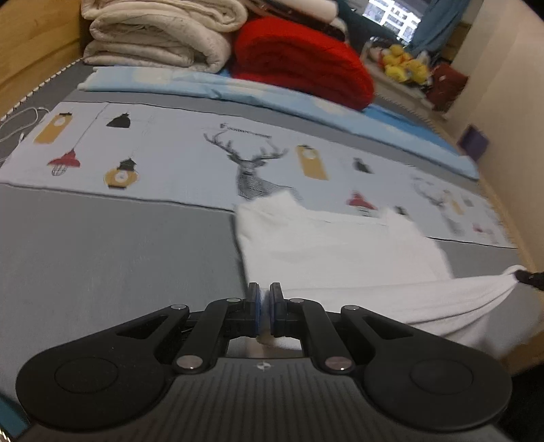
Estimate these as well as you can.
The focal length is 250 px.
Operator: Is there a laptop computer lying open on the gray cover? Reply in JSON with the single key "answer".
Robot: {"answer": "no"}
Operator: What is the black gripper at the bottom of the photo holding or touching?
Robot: a white garment
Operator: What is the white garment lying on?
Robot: The white garment is lying on a gray bed cover.
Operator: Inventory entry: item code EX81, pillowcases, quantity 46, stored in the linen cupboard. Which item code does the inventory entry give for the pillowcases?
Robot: The item code for the pillowcases is EX81.
Operator: How much is the distance from the small white garment at [340, 245] to the spot at [238, 88]? Answer in centimeters. Tell me briefly.
Robot: That's roughly 56.5 cm.
